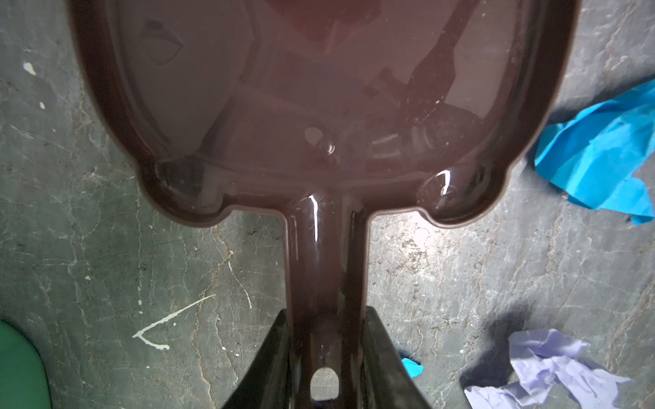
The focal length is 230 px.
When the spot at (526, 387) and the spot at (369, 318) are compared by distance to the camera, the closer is the spot at (369, 318).
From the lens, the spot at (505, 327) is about 5.4 inches away.
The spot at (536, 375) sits 4.8 inches from the camera.
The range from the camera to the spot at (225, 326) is 5.8 inches.
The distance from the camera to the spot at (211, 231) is 5.2 inches.
